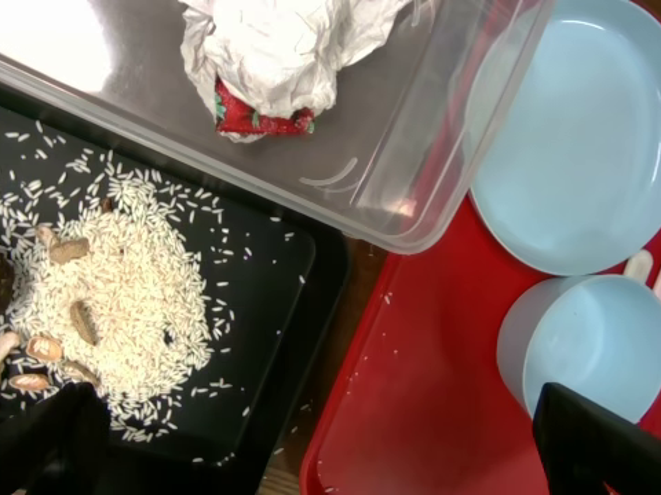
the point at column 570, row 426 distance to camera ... 8 centimeters
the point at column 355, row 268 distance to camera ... 29 centimeters
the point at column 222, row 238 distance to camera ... 27 centimeters
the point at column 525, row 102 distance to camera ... 30 centimeters
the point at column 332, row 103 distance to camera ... 25 centimeters
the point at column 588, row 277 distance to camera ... 30 centimeters
